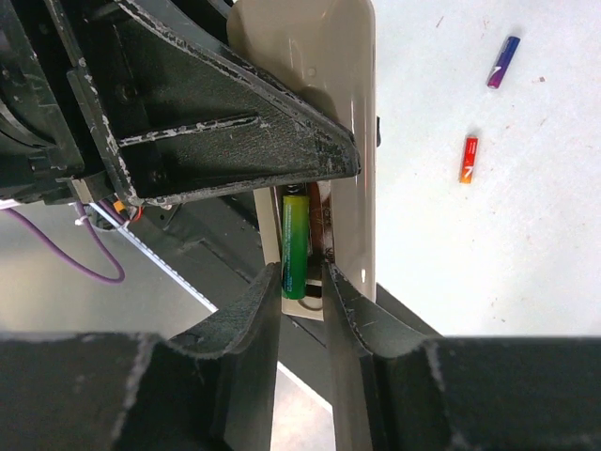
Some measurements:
Q1. If the red battery at [472, 141] is tapped gently on its right side as the camera sees it, so it shifts a bit, are the green battery at [295, 206] and the red battery at [472, 141] further apart or closer together afterwards?
A) further apart
B) closer together
A1. B

Q2. If the image were rotated 180 degrees, which side of the red battery at [472, 141] would the green battery at [295, 206] be on, right or left?
A) right
B) left
A2. A

